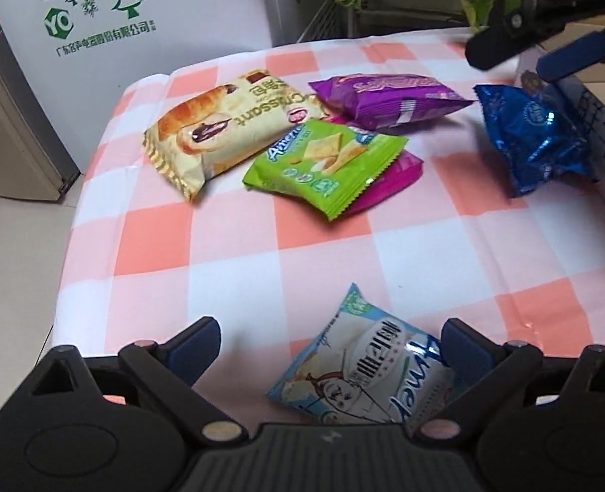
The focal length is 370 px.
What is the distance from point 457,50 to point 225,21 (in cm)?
27.4

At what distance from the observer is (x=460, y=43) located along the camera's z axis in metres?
0.372

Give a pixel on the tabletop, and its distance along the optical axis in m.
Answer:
[286,258], 0.209 m

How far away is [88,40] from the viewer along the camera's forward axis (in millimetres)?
415

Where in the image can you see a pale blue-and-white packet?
[366, 368]

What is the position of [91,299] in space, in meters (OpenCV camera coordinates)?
(-0.135, 0.034, 0.209)

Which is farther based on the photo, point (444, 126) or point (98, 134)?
point (98, 134)

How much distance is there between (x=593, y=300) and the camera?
0.164m

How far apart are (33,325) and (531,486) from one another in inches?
29.48

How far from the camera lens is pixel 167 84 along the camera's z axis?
14.87 inches

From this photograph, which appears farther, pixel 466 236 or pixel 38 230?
pixel 38 230

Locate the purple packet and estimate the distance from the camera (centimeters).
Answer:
[385, 96], 21.8 centimeters

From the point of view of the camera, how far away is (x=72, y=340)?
0.192 m

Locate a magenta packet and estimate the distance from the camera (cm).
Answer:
(395, 178), 22.0 cm

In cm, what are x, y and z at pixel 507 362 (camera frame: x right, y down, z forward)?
(5.1, 3.0, 8.0)

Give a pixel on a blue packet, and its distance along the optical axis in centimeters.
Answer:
(532, 133), 19.0 centimeters

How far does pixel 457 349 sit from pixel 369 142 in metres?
0.129

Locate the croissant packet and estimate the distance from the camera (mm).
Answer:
(216, 128), 230 mm

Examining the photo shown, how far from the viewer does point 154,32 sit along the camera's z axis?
0.397 m

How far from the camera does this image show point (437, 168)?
0.235 metres

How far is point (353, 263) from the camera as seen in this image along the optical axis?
0.202 meters

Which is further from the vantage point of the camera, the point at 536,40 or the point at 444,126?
the point at 444,126

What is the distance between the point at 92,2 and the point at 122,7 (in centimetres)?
5.5
